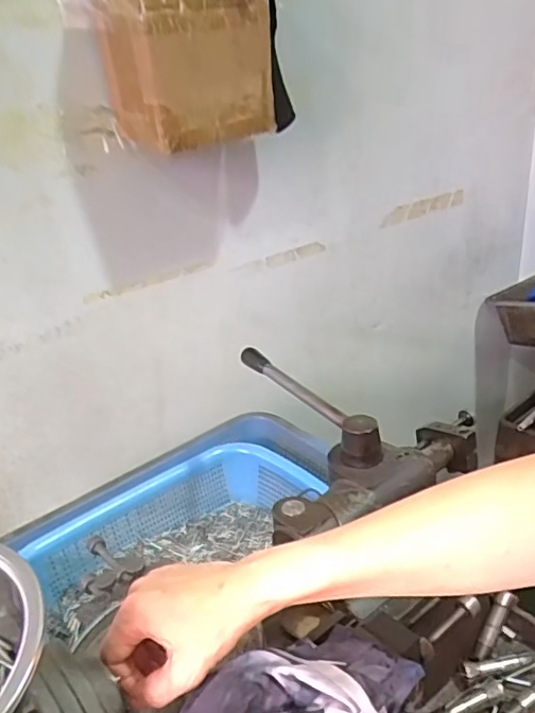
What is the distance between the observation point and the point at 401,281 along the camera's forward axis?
1.084 metres

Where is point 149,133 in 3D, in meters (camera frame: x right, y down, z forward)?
(-0.122, -0.231, 0.657)

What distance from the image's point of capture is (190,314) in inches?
33.51

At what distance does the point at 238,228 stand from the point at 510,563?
64.6cm

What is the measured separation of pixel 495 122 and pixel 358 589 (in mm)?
1132

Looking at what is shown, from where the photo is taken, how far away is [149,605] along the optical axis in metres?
0.357

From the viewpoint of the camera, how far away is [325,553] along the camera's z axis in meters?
0.346

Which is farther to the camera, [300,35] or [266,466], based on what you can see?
[300,35]

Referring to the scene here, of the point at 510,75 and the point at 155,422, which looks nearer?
the point at 155,422

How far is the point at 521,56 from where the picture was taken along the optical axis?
1.103m

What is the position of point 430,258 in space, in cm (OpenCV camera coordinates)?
(30.0, -17.8, 110.5)

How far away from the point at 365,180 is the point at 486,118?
264 mm

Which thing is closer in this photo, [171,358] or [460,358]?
[171,358]

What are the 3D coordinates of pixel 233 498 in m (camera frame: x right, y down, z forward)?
(-0.047, 0.194, 0.804)

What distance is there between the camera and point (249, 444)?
0.782m

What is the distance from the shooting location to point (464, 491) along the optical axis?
0.332 meters

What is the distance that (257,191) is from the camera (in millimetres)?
864

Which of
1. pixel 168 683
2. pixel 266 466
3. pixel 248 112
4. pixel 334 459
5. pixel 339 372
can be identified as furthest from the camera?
pixel 339 372

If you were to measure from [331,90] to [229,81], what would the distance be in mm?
370

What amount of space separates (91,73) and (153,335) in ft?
1.025

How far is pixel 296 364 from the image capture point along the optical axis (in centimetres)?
98.0

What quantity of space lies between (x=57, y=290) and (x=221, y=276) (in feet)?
0.745

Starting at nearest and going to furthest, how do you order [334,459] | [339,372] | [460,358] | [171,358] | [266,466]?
[334,459], [266,466], [171,358], [339,372], [460,358]
